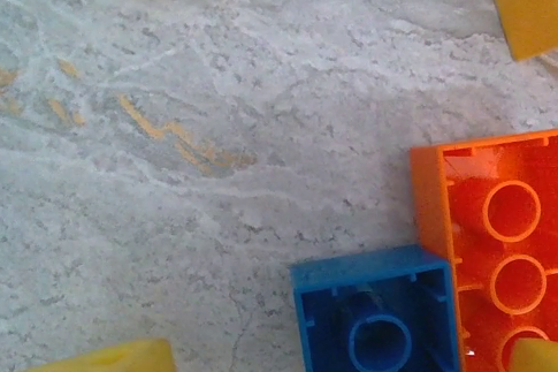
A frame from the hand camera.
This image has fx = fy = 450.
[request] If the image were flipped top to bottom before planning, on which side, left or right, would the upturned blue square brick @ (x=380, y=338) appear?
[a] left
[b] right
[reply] [b] right
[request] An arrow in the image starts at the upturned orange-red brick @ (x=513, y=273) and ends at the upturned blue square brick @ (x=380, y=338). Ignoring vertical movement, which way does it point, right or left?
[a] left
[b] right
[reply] [a] left
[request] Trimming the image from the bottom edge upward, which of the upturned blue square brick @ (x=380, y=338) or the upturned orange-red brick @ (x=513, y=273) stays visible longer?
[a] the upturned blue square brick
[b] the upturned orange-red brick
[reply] [b] the upturned orange-red brick
